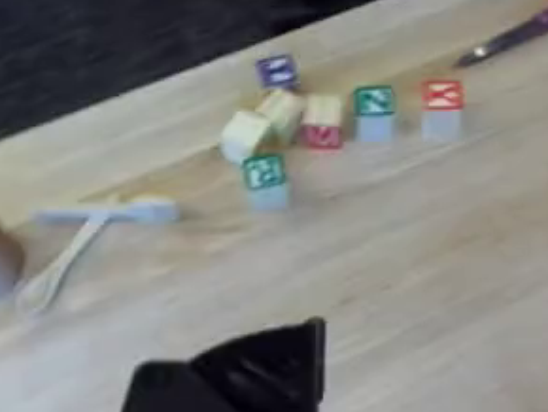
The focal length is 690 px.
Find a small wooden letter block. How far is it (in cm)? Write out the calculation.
Position in the image: (375, 101)
Edges: (375, 87), (375, 140)
Apparent size = 140 − 87 = 53 px
Real size ≈ 4.1 cm
Depth = focal length × real size ÷ apparent size = 690 × 4.1 ÷ 53 = 53.4 cm
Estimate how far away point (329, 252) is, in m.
0.511
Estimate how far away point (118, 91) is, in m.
1.724
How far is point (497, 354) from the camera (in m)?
0.469
